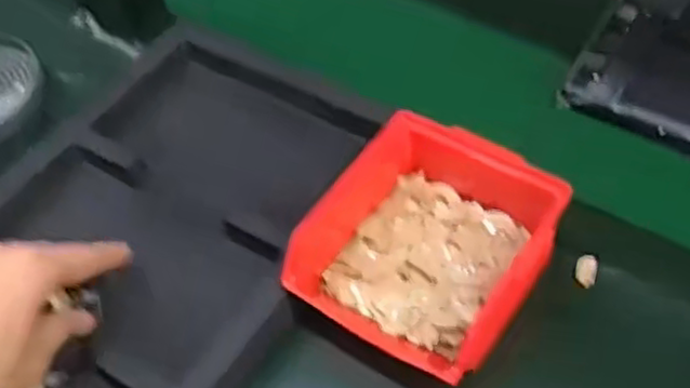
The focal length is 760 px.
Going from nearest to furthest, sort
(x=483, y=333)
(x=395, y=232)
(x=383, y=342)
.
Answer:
(x=483, y=333) < (x=383, y=342) < (x=395, y=232)

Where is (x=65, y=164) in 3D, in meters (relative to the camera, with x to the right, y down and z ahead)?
(-0.189, -0.019, 0.542)

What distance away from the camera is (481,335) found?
0.394 m

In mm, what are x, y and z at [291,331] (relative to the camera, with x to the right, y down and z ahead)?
(-32, 84, 464)

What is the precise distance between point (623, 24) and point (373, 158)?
0.878 feet

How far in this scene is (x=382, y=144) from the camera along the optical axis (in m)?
0.474

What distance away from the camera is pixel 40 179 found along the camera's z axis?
53.4 centimetres

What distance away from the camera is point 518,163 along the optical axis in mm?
454

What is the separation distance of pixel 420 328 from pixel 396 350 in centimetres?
2.1

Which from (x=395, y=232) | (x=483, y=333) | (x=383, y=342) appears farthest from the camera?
(x=395, y=232)

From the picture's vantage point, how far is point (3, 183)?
0.526 metres

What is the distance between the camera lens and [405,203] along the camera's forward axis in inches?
19.50

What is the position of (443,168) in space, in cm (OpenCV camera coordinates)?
(6.4, -1.6, 48.5)

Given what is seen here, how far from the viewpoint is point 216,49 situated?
0.604m

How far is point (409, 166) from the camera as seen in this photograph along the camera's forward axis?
51.0 centimetres

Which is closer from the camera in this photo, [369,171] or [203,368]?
[203,368]

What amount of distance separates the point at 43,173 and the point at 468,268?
29.3cm

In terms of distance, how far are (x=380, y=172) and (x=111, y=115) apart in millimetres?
206

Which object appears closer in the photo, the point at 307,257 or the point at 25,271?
the point at 25,271

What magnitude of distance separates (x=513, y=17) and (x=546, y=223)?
1.629 ft

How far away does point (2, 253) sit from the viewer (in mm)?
396

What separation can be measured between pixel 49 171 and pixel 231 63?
0.157 meters

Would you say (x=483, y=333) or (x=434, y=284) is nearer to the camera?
(x=483, y=333)
